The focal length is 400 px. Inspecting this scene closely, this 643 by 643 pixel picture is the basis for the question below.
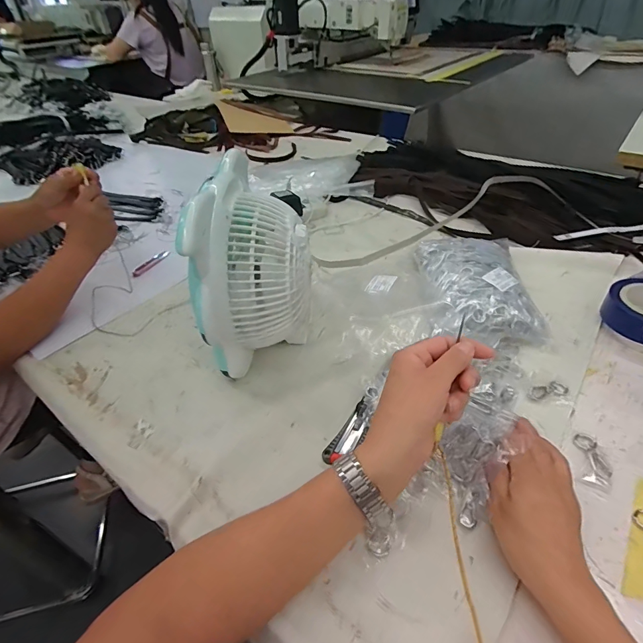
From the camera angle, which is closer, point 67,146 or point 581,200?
point 581,200

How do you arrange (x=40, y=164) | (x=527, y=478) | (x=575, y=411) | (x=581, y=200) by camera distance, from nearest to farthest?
1. (x=527, y=478)
2. (x=575, y=411)
3. (x=581, y=200)
4. (x=40, y=164)

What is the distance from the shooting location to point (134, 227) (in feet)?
3.090

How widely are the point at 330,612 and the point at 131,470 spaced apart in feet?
0.899

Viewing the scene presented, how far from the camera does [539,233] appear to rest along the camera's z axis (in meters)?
0.836

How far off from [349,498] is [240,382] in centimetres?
28.7

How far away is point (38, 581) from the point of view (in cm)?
109.5

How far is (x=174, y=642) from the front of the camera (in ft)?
0.979

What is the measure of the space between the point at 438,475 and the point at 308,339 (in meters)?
0.284

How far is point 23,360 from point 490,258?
0.760 meters

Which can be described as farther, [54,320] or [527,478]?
[54,320]

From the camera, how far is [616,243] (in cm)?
77.2

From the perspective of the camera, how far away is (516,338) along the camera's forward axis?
60.0cm

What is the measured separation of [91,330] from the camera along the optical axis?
0.664 metres

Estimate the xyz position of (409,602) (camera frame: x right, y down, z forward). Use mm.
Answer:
(80, 253, 361)

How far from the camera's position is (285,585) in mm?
336

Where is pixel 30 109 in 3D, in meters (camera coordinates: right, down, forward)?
(-1.522, -1.113, 2.091)

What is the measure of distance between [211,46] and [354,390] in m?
2.265

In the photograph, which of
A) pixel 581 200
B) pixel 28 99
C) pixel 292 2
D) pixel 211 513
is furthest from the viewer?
pixel 28 99

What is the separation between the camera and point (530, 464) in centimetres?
39.3

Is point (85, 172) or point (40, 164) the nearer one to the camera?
point (85, 172)

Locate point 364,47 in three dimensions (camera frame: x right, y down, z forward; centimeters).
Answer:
(20.9, -134.3, 195.6)

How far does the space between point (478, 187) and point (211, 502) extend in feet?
2.866
